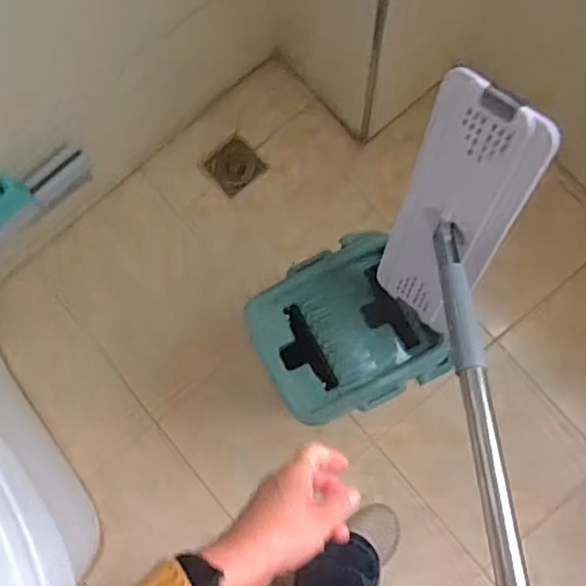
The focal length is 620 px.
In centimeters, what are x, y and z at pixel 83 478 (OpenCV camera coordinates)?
(-39.3, 34.7, 111.6)

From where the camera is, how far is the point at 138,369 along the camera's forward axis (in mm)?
1180

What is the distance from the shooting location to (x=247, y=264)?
118.8 centimetres

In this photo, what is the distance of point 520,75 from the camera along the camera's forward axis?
1187mm

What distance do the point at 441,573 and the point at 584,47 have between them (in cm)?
92.5

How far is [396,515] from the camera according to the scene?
1.097 m

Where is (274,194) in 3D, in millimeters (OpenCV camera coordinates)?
(-39, -186, 1220)

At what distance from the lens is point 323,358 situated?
2.662 ft

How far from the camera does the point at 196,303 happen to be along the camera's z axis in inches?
46.99

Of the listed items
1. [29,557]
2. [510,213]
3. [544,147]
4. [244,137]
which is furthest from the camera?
[244,137]

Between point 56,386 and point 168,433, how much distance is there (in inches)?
9.28

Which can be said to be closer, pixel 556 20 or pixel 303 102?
pixel 556 20

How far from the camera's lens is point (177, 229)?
1233 mm

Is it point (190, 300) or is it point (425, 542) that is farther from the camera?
point (190, 300)

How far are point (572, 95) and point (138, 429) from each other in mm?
986

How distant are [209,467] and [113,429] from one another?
7.78 inches

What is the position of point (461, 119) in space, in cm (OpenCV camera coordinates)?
(15.2, -15.5, 59.0)

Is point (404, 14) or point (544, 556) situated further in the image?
point (404, 14)

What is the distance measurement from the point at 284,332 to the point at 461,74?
14.92 inches

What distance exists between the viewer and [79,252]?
1.214 meters

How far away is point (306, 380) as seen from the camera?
79.9cm

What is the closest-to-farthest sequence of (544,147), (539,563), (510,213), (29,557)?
(544,147), (510,213), (29,557), (539,563)

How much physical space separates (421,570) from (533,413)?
1.143 ft
